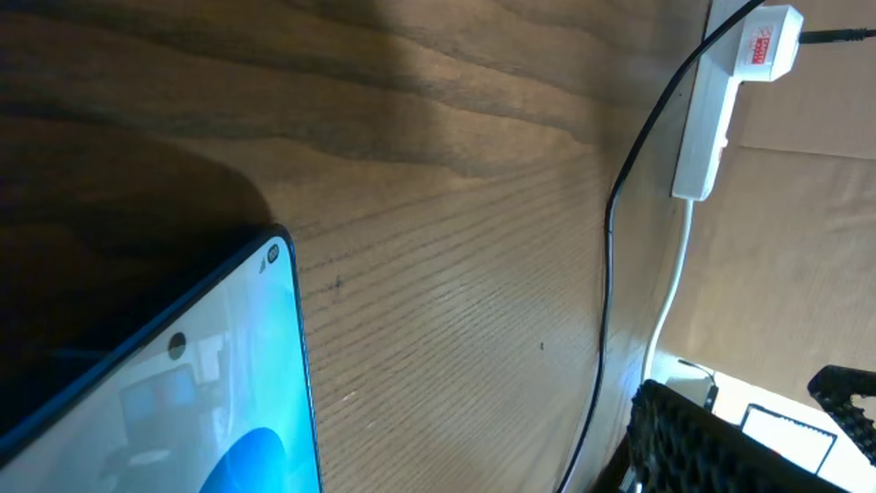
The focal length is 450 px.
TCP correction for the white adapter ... right 22.5 centimetres, up 5.7 centimetres
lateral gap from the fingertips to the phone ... left 4.2 centimetres
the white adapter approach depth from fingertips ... 27.6 centimetres
